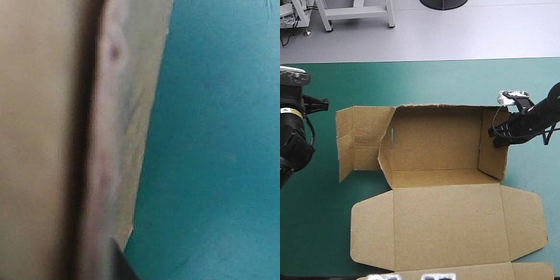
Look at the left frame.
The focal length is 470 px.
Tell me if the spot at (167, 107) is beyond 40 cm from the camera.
No

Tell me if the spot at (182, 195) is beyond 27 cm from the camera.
No

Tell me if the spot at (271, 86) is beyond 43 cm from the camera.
No

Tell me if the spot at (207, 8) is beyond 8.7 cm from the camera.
Yes

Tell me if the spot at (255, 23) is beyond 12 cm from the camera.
Yes

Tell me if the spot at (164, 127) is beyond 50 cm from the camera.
No

